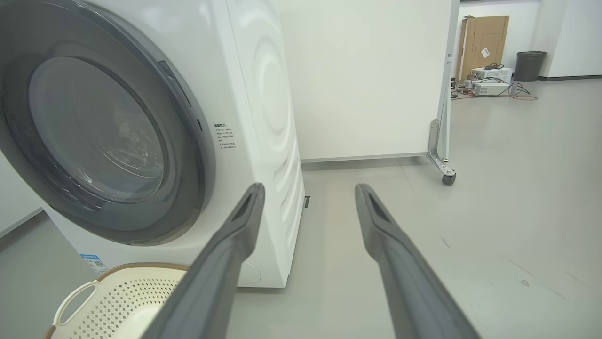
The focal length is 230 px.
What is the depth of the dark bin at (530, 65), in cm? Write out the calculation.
True size ≈ 27.6 cm
Edge pixels: (528, 81), (532, 51)
Apparent size = √((532 - 528)² + (81 - 51)²) = 30 px
Depth = focal length · true size / apparent size = 230 · 27.6 / 30 = 211.6 cm
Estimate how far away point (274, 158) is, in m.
0.549
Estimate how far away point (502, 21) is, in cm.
206.8
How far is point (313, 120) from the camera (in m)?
1.011
